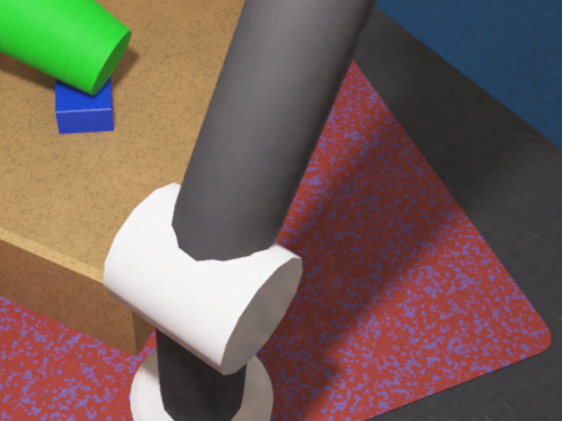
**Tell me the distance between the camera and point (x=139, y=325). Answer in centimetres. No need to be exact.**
52 cm.

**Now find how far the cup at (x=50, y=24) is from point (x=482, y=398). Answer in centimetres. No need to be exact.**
40 cm.

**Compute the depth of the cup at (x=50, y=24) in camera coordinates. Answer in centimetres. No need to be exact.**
60 cm.

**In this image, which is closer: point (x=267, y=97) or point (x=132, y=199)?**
Point (x=267, y=97).

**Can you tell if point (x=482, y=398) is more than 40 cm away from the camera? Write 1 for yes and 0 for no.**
1

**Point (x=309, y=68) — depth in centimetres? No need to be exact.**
33 cm.

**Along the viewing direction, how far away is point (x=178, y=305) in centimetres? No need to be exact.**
37 cm.

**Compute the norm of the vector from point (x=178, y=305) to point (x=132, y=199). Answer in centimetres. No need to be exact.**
27 cm.

